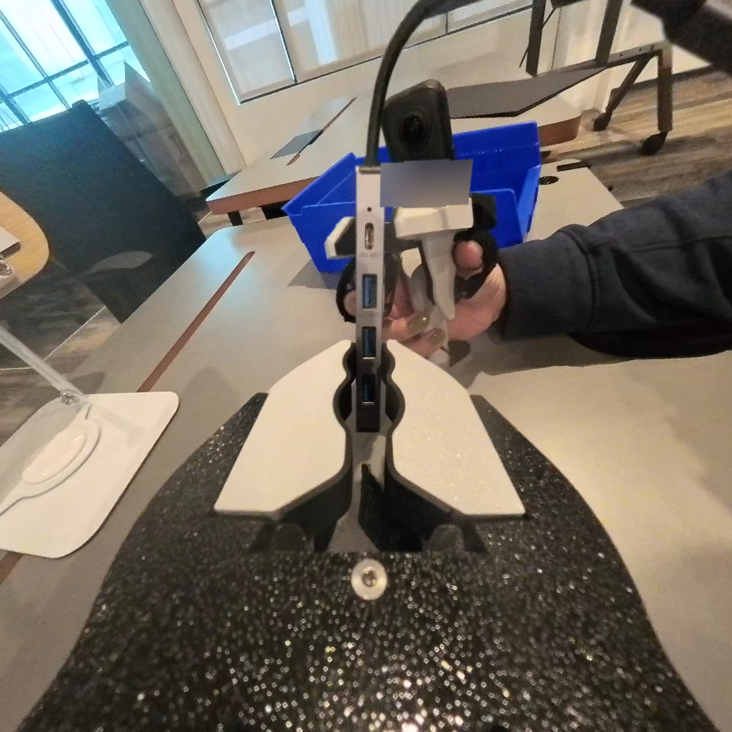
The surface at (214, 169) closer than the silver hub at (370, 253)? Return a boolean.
False

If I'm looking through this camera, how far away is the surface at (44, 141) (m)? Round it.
About 0.84 meters.

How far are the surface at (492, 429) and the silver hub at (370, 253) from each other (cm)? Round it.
I'd say 7 centimeters.

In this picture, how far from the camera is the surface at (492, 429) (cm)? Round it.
That's 8 centimeters.

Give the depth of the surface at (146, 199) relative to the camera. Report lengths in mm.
Roughly 1036 millimeters from the viewpoint.

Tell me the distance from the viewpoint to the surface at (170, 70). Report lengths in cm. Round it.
305 centimeters.

